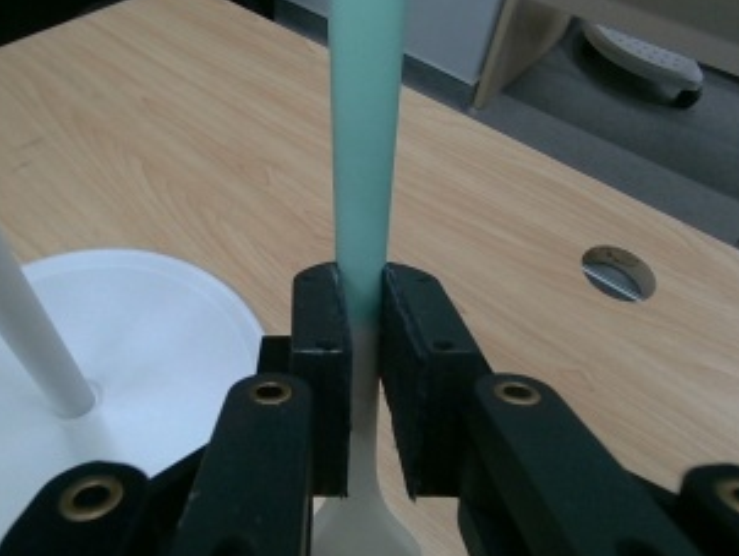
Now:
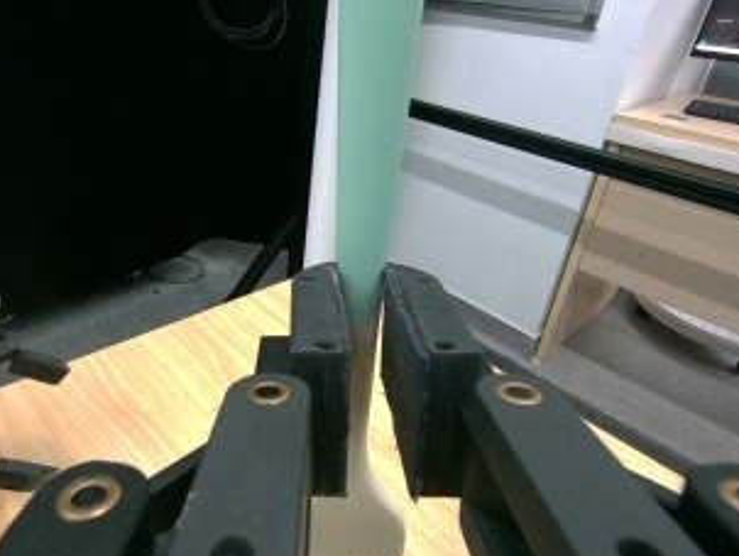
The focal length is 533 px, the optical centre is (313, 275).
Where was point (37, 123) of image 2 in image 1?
out of view
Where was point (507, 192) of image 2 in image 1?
out of view
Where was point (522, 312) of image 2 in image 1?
[459, 56]
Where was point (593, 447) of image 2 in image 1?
on the gripper
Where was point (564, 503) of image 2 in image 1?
on the gripper
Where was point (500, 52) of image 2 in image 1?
out of view
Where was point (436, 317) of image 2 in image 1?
on the gripper
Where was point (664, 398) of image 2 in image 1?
[598, 137]
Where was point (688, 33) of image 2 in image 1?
out of view
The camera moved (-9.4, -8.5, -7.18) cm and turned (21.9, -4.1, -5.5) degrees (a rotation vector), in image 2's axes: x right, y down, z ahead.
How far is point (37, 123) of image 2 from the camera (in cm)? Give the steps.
Match in image 1: out of view, so can't triangulate
Depth by eye ≈ 132.9 cm
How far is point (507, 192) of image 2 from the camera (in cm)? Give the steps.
Match in image 1: out of view, so can't triangulate
Depth by eye ≈ 146.0 cm
